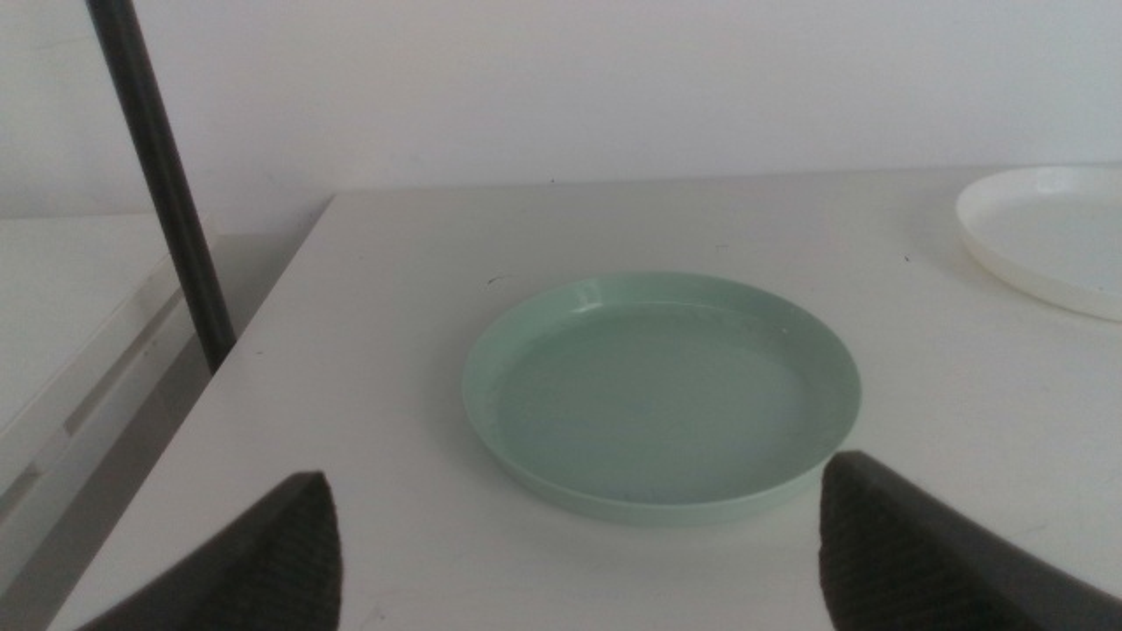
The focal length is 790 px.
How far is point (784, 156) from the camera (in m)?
0.62
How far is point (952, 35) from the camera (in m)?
0.57
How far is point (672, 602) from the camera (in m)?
0.29
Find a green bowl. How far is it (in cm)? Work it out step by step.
Position in the image: (663, 393)
Edges: (463, 398), (859, 398)
Span in the image = 859 − 463 = 396 px
True span ≈ 18.8 cm
Depth = focal length × true span / span in the image = 790 × 18.8 / 396 = 37.5 cm
